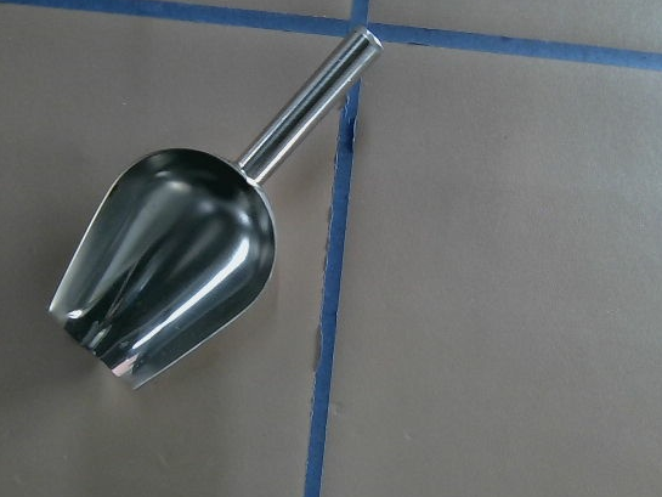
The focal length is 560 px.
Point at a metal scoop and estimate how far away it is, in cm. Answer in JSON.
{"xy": [173, 257], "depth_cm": 31.0}
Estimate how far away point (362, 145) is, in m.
0.34
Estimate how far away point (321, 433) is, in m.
0.35
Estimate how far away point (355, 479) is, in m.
0.35
